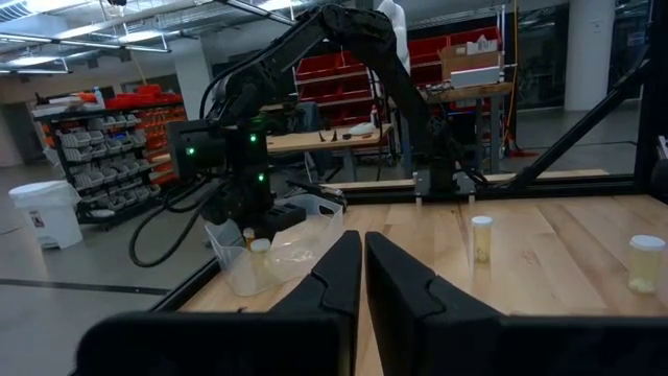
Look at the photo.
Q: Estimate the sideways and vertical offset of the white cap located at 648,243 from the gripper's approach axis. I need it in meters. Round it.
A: 0.33 meters right, 0.12 meters down
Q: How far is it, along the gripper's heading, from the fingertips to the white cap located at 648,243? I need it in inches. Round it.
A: 9 inches
